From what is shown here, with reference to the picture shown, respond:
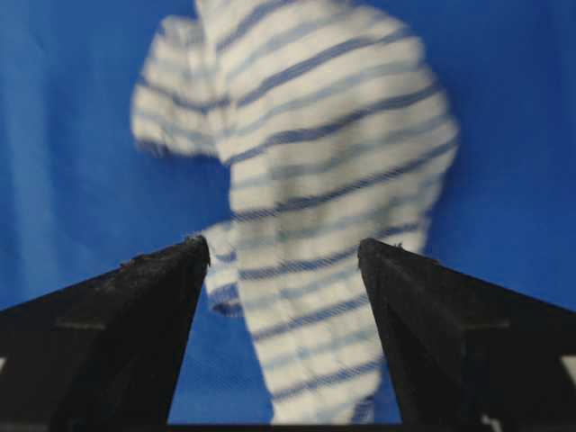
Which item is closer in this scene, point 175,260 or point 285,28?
point 175,260

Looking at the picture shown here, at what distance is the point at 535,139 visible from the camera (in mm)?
282

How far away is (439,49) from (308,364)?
16.6 cm

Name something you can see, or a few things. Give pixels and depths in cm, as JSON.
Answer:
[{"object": "towel", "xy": [306, 135], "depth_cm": 20.2}]

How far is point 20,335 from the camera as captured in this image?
0.270 ft

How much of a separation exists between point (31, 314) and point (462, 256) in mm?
216

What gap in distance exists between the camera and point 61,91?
27.2 centimetres

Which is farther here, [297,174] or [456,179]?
[456,179]

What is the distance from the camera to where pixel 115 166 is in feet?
0.879

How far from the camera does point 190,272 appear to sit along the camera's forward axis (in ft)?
0.470

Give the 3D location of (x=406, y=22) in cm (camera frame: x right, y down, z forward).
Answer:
(5.9, -10.0, 28.6)

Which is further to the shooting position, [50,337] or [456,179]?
[456,179]

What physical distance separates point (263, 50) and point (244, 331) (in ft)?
0.388

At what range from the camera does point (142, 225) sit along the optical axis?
0.264 m

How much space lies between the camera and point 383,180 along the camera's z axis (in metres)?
0.210

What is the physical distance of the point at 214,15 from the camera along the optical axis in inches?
9.00

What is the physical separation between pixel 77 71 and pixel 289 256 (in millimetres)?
143

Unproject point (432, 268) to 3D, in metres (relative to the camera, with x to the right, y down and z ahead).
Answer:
(0.029, 0.009, 0.116)
